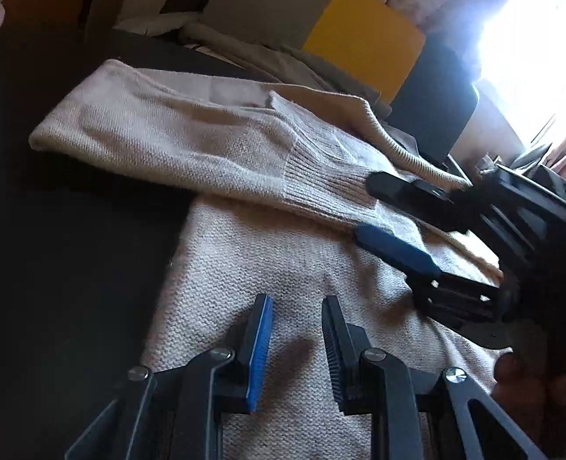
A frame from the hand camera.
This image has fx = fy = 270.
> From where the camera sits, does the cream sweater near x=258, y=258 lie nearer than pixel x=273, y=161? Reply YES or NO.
YES.
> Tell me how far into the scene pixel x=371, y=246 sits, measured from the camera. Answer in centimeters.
18.0 cm.
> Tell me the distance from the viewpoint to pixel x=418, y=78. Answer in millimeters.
808 mm.
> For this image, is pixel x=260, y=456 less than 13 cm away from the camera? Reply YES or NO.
YES.
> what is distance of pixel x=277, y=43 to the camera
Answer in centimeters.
74.1 cm.
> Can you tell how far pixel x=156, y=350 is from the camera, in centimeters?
8.8 cm.
